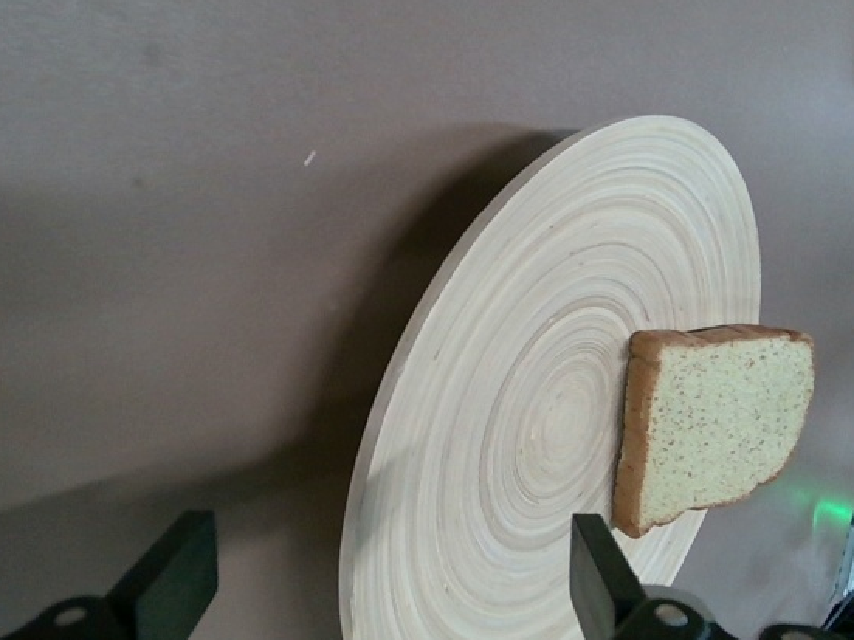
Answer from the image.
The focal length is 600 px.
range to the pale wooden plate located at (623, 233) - 0.276m.
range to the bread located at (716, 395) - 0.334m.
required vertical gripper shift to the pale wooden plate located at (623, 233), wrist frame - 0.082m up.
